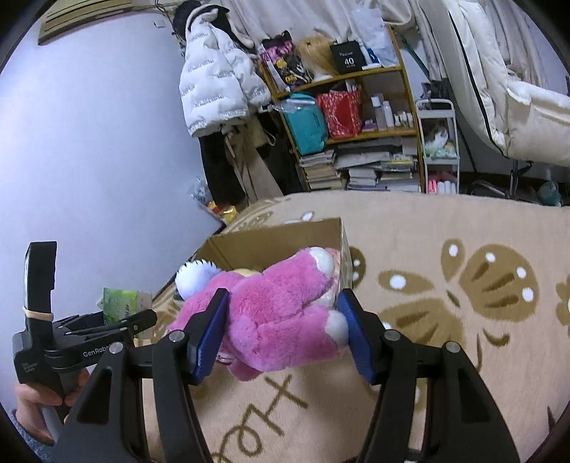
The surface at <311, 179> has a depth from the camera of 1231 mm.
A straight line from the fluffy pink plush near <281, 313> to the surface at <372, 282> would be 275 mm long.
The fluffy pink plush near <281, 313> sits 97 mm from the camera.
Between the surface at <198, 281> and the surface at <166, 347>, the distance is 230 mm.
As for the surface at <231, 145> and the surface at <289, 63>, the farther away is the surface at <231, 145>.
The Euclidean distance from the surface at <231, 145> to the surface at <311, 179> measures 493 mm.
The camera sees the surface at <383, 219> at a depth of 439 mm.
